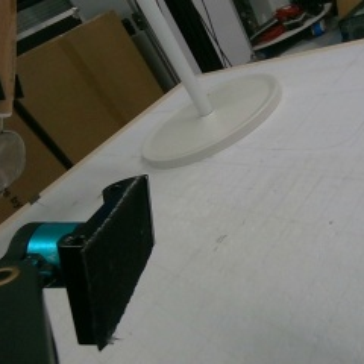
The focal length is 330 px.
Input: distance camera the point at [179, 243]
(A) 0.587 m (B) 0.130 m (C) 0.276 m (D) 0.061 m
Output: C
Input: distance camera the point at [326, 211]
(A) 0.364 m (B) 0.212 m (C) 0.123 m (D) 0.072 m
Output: B
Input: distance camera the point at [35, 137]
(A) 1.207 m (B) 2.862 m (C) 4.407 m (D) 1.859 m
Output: D
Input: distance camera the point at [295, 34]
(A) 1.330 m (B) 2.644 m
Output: B
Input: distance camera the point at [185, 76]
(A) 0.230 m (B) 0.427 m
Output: B
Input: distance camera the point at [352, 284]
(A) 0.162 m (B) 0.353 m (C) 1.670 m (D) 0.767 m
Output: A
